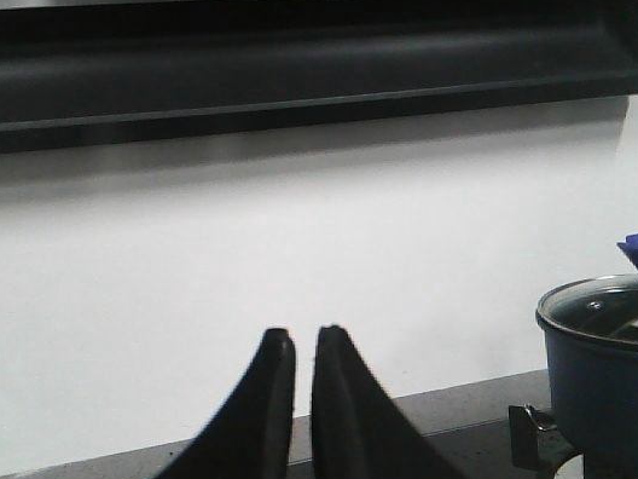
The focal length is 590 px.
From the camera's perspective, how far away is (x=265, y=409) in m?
0.082

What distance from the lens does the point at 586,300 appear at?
1.452 ft

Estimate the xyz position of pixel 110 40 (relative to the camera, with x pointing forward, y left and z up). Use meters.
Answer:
(0.517, 0.185, 0.176)

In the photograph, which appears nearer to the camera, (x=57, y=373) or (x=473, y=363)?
(x=57, y=373)

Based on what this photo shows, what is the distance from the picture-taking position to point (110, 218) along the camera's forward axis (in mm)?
569

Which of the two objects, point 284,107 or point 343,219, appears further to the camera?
point 343,219

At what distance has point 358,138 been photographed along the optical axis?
0.621 meters

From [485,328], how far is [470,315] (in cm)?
2.4

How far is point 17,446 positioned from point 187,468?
1.992 feet

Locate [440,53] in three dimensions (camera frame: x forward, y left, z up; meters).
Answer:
(0.590, -0.122, 0.186)

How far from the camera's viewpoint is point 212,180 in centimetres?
58.9

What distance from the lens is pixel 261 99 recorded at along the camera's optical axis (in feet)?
1.783

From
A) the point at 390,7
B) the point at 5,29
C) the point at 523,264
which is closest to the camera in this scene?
the point at 5,29

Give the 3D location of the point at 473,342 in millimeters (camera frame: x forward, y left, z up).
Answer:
(681, -172, -115)

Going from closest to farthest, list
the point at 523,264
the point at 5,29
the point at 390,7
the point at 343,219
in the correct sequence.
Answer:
the point at 5,29
the point at 390,7
the point at 343,219
the point at 523,264

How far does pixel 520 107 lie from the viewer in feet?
2.160

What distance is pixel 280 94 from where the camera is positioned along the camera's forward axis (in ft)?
1.805

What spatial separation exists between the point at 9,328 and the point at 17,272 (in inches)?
2.09

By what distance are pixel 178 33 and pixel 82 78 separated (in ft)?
0.305

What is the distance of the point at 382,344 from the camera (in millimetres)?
657

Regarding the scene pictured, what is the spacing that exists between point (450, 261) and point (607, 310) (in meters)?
0.246

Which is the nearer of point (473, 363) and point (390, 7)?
point (390, 7)

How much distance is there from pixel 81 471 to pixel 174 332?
0.502 feet
